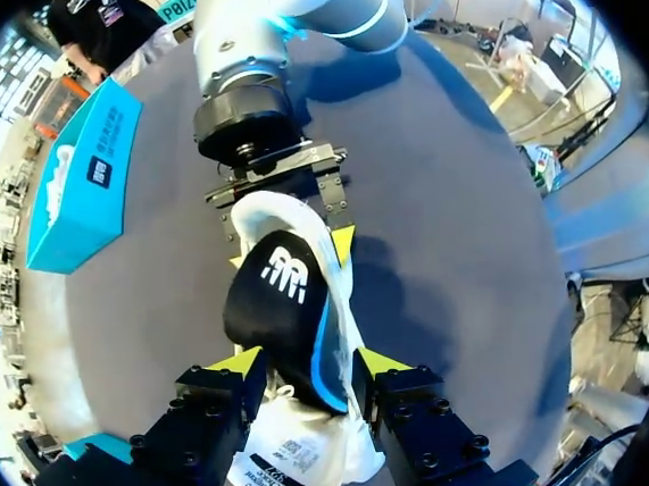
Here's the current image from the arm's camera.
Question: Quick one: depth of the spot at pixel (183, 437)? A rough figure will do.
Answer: I'd estimate 4cm.

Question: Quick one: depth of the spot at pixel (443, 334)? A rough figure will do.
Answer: I'd estimate 22cm.

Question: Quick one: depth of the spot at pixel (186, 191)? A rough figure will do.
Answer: I'd estimate 30cm.

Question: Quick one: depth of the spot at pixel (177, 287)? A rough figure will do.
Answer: I'd estimate 27cm.

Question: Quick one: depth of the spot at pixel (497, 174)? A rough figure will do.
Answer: I'd estimate 24cm.

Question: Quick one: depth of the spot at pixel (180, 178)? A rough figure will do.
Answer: I'd estimate 31cm.

